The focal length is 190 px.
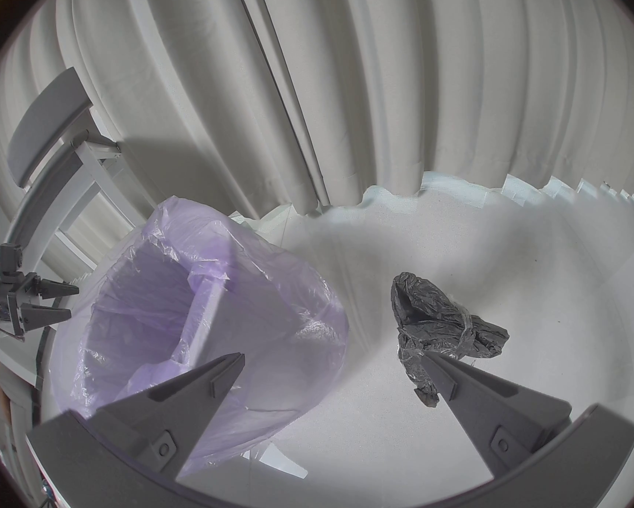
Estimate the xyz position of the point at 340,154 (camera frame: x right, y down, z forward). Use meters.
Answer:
(0.044, -0.200, 0.355)

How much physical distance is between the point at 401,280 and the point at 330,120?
1.025 ft

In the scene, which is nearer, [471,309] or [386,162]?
[471,309]

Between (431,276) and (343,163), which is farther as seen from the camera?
(343,163)

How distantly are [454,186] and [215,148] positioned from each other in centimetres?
61.6

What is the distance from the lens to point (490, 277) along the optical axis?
0.27m

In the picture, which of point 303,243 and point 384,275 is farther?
point 303,243

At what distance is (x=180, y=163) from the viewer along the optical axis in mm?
437

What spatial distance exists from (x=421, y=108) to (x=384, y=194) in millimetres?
243

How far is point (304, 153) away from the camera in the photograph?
0.38 meters

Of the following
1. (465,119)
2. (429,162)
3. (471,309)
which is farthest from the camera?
(429,162)

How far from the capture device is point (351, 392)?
233mm

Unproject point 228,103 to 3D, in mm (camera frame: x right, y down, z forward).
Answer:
(-196, -326, 332)

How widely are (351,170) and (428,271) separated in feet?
0.84

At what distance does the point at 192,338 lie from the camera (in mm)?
84

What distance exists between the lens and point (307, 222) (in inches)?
19.85

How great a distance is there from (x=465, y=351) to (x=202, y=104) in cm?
57.1

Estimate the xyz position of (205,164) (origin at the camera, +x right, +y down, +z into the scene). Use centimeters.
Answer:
(-32.3, -25.5, 47.9)

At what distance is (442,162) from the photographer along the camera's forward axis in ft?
1.35

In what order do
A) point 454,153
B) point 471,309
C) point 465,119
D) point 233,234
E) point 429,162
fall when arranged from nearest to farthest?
point 233,234 < point 471,309 < point 465,119 < point 454,153 < point 429,162

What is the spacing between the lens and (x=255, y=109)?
0.986ft

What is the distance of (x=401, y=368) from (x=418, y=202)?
1.272ft

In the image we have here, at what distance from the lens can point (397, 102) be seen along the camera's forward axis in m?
0.28
